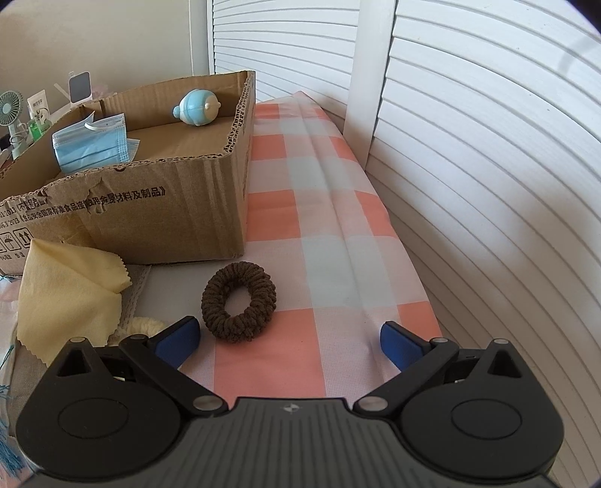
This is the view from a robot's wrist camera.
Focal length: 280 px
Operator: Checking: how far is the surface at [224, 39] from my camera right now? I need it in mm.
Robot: Approx. 621 mm.
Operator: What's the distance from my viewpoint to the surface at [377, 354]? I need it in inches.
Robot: Approx. 5.5 in.
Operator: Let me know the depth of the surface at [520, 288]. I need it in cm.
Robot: Approx. 19.4 cm.
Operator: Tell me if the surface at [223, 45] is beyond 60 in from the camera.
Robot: Nope.
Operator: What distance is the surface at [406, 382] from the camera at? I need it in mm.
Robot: Approx. 63 mm.
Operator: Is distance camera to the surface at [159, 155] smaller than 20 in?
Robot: Yep.
